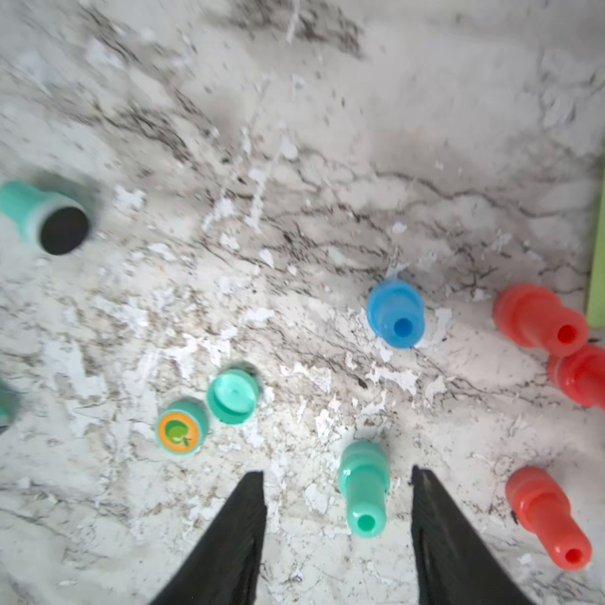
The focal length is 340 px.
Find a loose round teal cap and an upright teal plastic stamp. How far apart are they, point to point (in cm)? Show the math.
Loose round teal cap: at (232, 396), depth ~ 17.9 cm
Upright teal plastic stamp: at (362, 487), depth ~ 15.8 cm
Difference in the image plane ~ 7.5 cm
Depth difference = 17.9 - 15.8 = 2.1 cm
Total distance = sqrt(difference in the image plane**2 + depth difference**2) = sqrt(7.5**2 + 2.1**2) = 7.8 cm
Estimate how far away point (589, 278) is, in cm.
16.2
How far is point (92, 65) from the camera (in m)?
0.155
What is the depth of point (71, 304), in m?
0.177
